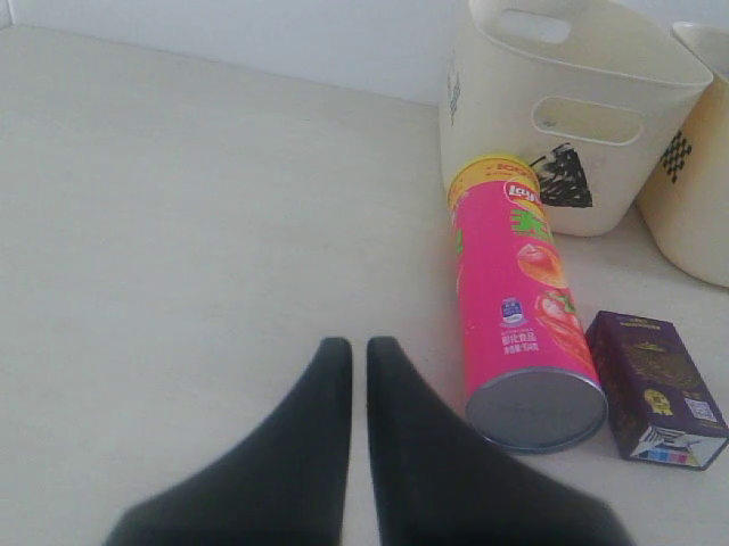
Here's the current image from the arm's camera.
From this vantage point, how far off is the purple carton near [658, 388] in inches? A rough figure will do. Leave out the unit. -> 12
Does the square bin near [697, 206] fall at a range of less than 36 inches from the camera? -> Yes.
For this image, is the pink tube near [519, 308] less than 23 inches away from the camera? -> Yes.
